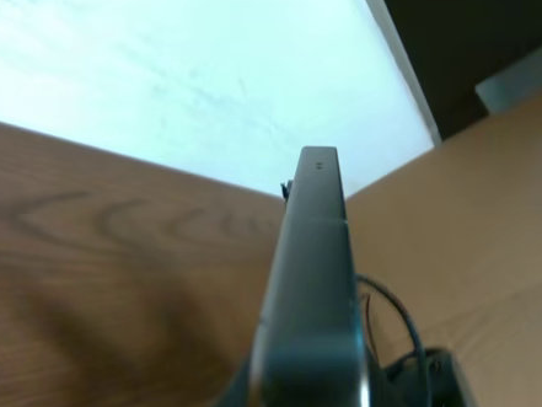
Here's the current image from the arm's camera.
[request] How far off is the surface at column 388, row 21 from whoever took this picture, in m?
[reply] 0.528m
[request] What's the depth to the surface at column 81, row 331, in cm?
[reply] 37.8cm
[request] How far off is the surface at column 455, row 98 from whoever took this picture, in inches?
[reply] 39.4in
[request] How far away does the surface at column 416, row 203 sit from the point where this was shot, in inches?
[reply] 41.0in
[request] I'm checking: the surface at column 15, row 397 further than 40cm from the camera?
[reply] no
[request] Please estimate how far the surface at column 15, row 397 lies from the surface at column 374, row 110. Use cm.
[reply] 63.1cm
